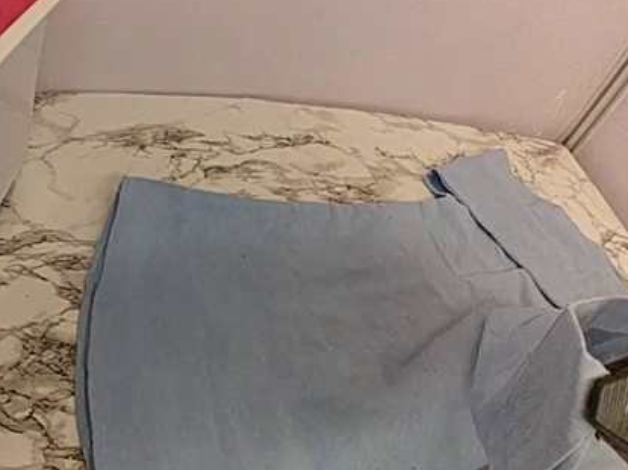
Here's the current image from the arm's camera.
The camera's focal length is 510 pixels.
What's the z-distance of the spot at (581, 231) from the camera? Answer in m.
roughly 0.617m

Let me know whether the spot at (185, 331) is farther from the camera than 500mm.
no

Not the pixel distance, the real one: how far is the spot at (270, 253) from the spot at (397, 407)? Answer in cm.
roughly 15.7cm

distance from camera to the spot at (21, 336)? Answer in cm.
roughly 29.0cm

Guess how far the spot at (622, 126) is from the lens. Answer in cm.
roughly 77.3cm

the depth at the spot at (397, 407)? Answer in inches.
roughly 14.1in

